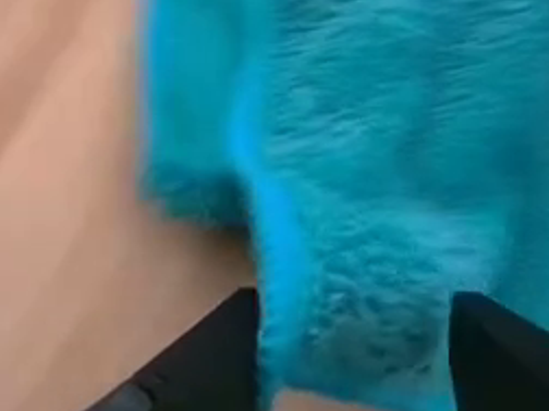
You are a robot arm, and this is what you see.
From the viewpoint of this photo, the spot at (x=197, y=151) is 0.134 meters away.
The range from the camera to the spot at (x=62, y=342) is 0.135 meters.
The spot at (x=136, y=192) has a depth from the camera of 0.146 meters.
